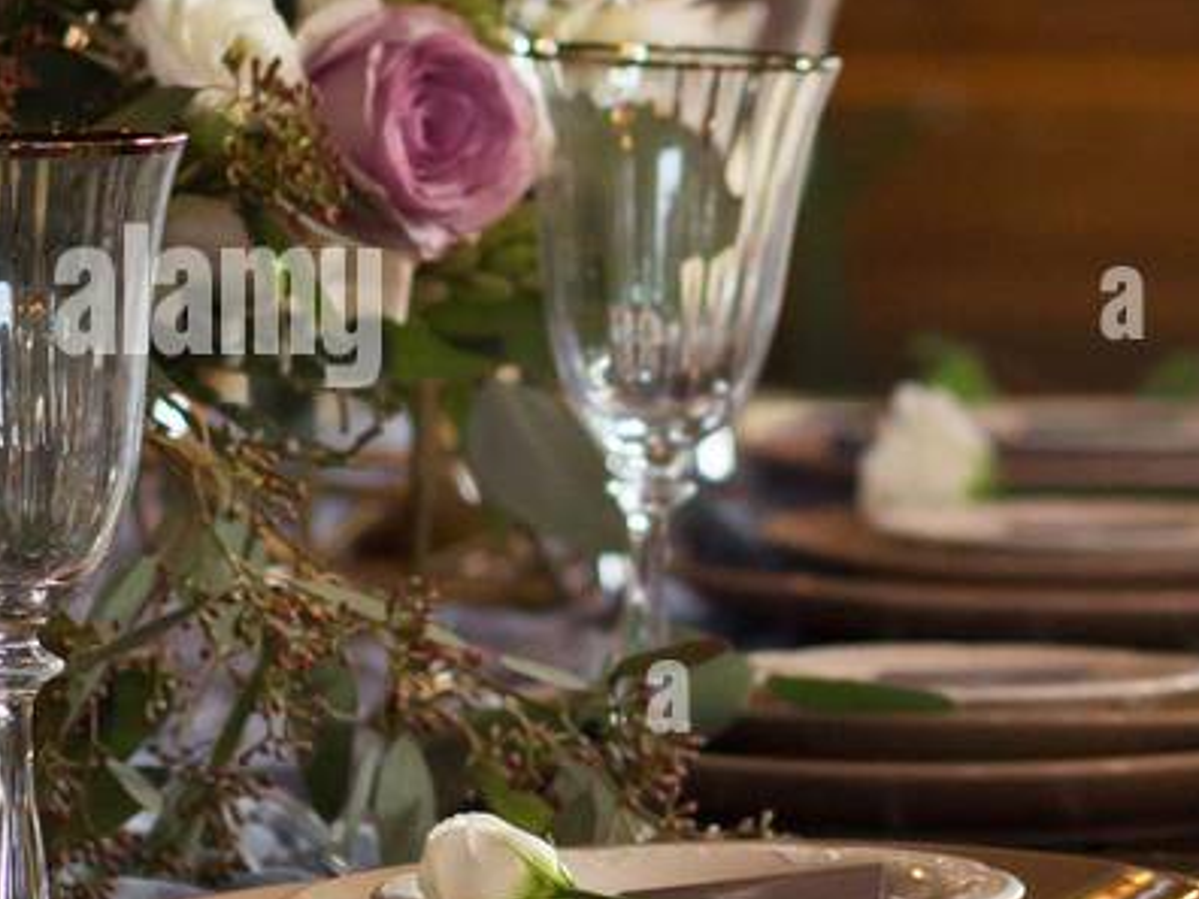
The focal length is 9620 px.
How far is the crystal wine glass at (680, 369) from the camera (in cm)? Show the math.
Edges: (639, 47), (654, 642)
Real span ≈ 16.8 cm
Apparent span = √((654 - 639)² + (642 - 47)²) = 595 px
Distance from the camera = focal length · real span / apparent span = 9620 · 16.8 / 595 = 271.6 cm
